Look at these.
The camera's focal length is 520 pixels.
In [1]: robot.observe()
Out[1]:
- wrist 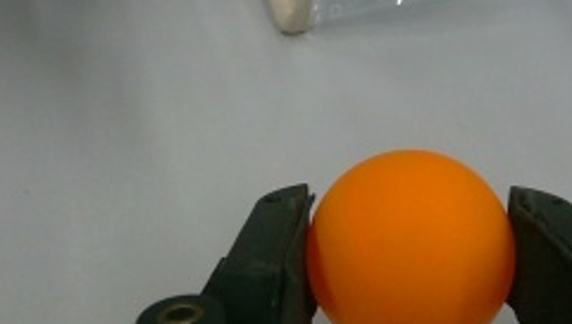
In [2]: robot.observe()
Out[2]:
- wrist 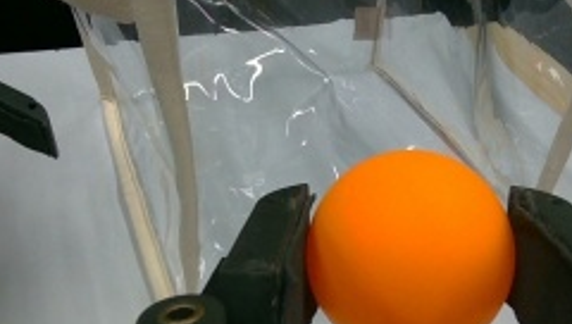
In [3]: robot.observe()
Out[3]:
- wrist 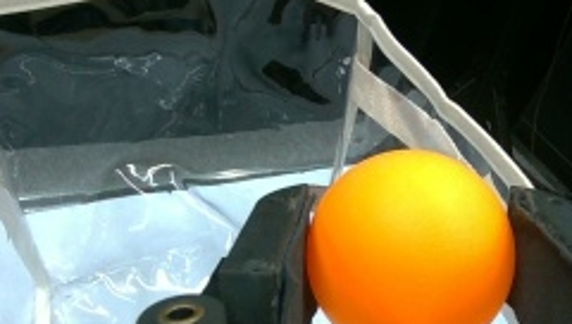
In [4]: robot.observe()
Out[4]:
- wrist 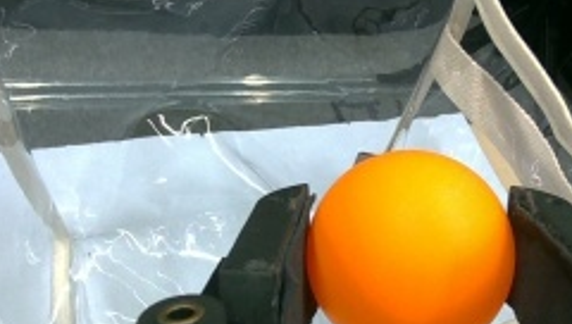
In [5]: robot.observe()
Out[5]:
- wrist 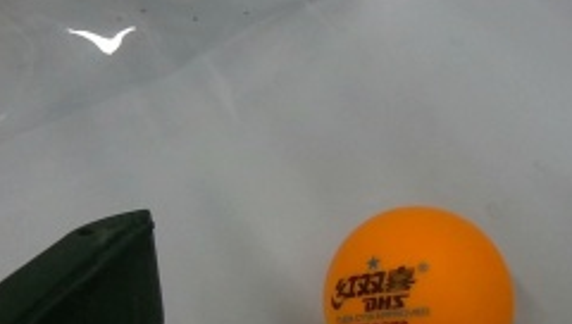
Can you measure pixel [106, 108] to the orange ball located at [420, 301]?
118 mm
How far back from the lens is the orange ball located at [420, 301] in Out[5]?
88 mm
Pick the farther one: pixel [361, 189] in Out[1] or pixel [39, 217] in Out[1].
Pixel [39, 217] in Out[1]
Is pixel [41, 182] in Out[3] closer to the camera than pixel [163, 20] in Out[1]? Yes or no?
No
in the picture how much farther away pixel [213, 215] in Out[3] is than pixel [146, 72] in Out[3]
96 mm
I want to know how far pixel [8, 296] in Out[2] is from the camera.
278 mm
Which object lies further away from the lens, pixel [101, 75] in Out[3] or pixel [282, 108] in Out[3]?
Pixel [282, 108] in Out[3]
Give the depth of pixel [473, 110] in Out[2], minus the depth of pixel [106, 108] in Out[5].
249 mm
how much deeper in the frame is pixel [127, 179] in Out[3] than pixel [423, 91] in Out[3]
135 mm
